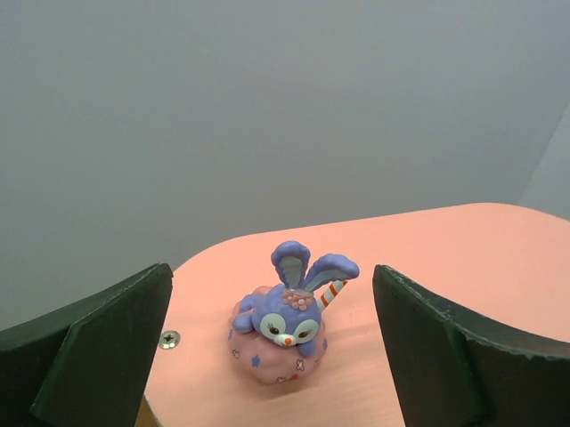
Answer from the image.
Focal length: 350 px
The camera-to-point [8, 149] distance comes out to 36.4 centimeters.
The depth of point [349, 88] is 43.8 centimeters.
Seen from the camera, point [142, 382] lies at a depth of 11.9 centimeters.
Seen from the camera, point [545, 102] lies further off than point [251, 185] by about 7.2 centimeters.
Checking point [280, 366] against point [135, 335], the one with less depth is point [135, 335].
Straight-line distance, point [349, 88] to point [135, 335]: 40.2 centimeters.
